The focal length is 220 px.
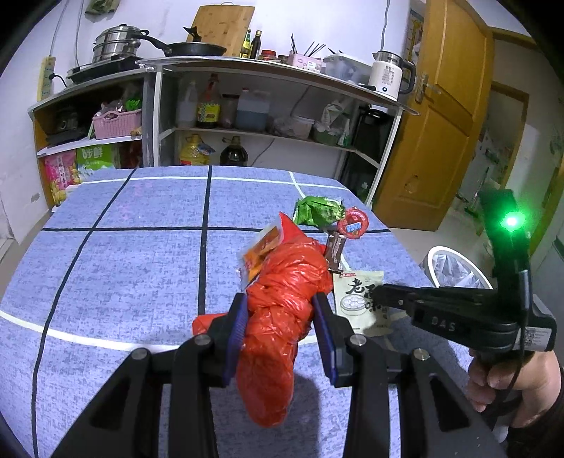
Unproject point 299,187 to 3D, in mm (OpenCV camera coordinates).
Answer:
(41, -105, 414)

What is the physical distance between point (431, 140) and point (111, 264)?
1.438 meters

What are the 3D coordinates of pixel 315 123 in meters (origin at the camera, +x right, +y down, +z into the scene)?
(0.197, -0.636, 1.030)

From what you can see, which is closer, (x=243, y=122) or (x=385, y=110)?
(x=243, y=122)

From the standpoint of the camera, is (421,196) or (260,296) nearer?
(260,296)

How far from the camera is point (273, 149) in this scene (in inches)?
48.09

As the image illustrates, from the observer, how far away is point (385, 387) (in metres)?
0.047

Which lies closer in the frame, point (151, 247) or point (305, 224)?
point (151, 247)

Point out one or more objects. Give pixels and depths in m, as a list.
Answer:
- knotted red plastic bag (282, 299): 0.107 m

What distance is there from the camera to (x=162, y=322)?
15.3cm

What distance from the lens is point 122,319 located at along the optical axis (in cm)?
14.1

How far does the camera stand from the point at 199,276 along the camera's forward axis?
7.92 inches

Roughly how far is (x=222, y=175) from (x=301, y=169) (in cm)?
104.8

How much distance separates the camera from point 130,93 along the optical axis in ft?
1.783

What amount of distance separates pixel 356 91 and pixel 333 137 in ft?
1.155

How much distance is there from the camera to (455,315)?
0.091m

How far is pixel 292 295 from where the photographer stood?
0.360ft

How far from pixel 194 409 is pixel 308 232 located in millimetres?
273
